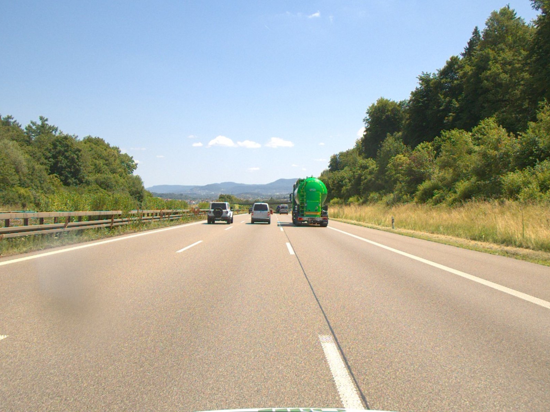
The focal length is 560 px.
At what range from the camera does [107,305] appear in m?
8.19

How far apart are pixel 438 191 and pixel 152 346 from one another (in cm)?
4463

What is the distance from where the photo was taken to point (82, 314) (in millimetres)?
7509

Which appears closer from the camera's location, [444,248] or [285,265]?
[285,265]

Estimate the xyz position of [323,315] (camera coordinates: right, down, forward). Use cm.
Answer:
(67, 144, 770)

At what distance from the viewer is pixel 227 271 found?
1269 centimetres

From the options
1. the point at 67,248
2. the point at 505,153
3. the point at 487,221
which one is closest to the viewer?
the point at 67,248

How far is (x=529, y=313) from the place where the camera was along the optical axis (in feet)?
26.6

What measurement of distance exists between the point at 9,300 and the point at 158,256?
7.51m

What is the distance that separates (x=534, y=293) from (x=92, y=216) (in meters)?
20.8

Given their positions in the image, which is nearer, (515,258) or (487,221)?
(515,258)

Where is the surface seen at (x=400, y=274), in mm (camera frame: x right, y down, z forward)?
(2798, 1460, 12339)

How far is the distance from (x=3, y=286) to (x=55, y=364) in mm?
5487

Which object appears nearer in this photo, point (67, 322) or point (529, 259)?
point (67, 322)

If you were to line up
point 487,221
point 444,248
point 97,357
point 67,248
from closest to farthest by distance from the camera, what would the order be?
point 97,357 < point 67,248 < point 444,248 < point 487,221

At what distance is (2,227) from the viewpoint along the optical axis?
17067 mm

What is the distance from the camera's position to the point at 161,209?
1556 inches

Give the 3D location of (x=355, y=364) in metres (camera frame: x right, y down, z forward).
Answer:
(0.78, 1.46, 5.40)

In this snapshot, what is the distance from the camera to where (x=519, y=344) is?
20.3 ft

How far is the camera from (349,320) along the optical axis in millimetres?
7449

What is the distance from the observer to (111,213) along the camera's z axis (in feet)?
93.8

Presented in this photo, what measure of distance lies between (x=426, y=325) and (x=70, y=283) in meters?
6.68

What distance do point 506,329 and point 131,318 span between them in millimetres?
4765
